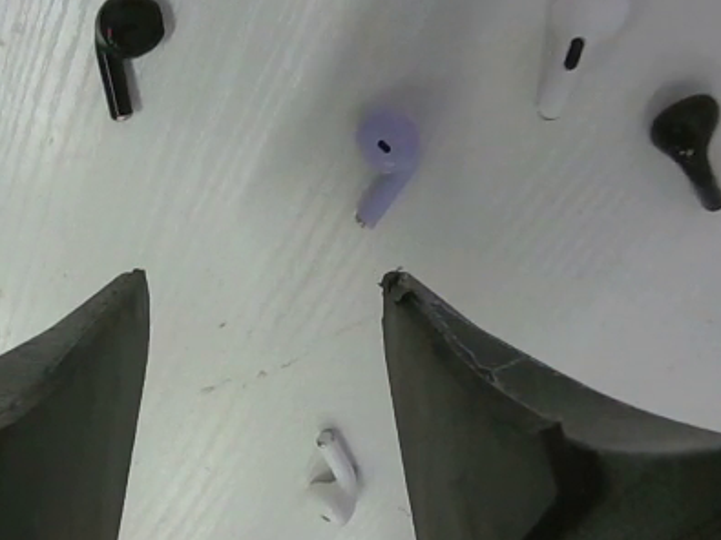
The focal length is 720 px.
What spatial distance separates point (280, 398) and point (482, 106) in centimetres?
10.8

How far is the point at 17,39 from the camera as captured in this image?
0.555 ft

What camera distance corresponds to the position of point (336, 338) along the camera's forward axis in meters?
0.215

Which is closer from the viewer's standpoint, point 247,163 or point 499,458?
point 499,458

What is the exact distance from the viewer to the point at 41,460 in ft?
0.261

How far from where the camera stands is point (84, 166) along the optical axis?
0.187 m

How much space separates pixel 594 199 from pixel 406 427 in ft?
0.310

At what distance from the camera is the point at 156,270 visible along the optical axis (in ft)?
0.666

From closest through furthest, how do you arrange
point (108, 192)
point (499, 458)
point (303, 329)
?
point (499, 458), point (108, 192), point (303, 329)

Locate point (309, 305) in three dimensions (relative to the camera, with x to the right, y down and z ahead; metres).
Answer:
(-0.015, 0.010, 0.209)

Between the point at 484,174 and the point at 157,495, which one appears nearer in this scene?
the point at 484,174

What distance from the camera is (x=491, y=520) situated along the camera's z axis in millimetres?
84

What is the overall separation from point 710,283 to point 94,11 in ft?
0.589

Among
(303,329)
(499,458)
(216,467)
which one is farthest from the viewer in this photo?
(216,467)

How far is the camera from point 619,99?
18.1cm

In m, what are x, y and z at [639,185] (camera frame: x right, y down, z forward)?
(0.072, -0.022, 0.193)

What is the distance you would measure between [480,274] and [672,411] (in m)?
0.076

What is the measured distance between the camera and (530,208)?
0.641ft

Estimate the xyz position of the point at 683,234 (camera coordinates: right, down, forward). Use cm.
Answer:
(8.5, -1.0, 20.0)

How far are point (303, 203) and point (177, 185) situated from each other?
35 millimetres

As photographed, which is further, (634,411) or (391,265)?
(391,265)

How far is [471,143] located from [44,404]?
0.133m

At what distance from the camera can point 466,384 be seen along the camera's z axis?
0.306 ft
